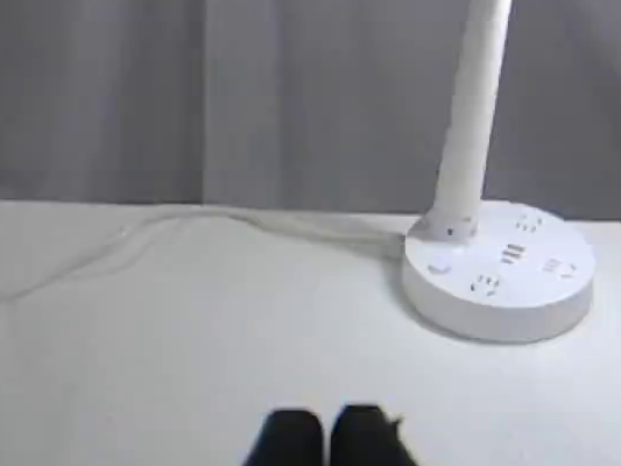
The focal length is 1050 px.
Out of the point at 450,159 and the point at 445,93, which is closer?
the point at 450,159

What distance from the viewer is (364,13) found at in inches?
60.81

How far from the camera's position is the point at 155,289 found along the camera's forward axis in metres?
0.802

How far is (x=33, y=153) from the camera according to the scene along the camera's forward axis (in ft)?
5.628

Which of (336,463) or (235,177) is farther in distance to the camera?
(235,177)

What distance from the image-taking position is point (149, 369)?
72.4cm

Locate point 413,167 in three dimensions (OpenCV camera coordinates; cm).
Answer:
(16.3, -10.5, 166.4)

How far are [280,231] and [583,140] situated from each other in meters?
0.934

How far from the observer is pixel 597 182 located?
1705mm

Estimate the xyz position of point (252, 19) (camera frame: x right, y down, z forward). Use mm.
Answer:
(-87, -319, 1563)

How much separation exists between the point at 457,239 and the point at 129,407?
0.901 feet

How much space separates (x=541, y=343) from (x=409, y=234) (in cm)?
13.2

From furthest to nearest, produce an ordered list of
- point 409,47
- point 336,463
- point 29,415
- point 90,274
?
point 409,47 → point 90,274 → point 29,415 → point 336,463

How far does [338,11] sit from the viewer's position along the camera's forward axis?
1.546 metres

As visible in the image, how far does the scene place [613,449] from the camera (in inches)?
26.19

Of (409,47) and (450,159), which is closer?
(450,159)

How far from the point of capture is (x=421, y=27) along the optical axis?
1.548 m

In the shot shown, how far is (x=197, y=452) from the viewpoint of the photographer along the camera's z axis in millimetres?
660

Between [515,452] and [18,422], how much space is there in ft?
1.047

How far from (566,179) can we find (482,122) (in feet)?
3.313

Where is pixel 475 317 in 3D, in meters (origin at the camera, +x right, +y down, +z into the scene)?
(0.118, 0.060, 0.748)

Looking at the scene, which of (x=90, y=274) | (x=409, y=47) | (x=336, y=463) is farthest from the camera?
(x=409, y=47)

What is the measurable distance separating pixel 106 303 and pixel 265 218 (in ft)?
0.545
